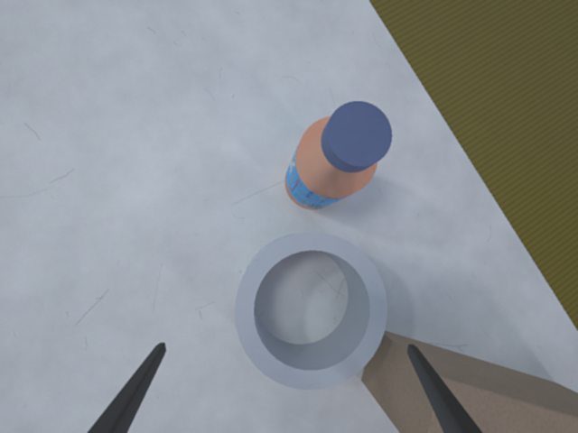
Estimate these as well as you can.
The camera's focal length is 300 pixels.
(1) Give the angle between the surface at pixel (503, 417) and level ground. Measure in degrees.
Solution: 0
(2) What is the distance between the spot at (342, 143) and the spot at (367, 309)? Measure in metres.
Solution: 0.121
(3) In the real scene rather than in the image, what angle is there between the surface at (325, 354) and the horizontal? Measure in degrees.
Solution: 90
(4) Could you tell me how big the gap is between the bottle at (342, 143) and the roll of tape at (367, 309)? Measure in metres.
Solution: 0.020
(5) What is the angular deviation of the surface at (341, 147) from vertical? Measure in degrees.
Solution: 90
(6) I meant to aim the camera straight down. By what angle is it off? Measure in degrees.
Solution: 7
